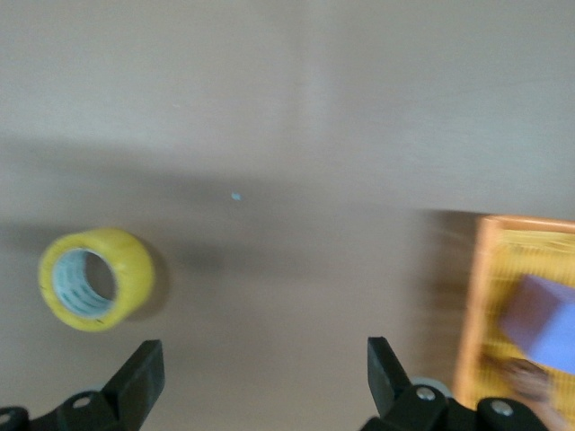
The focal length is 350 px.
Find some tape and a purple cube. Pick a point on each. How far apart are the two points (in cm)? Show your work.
Tape: at (73, 300), depth: about 39.6 cm
Purple cube: at (537, 321), depth: about 30.9 cm
Offset in the image plane: about 47.1 cm
Depth offset = 39.6 - 30.9 = 8.7 cm
Distance = sqrt(offset in the image plane^2 + depth offset^2) = sqrt(47.1^2 + 8.7^2) = 47.9 cm
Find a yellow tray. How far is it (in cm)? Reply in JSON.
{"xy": [516, 246], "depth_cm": 34.2}
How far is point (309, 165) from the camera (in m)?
0.377
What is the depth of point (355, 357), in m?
0.393
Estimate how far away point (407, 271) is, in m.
0.373
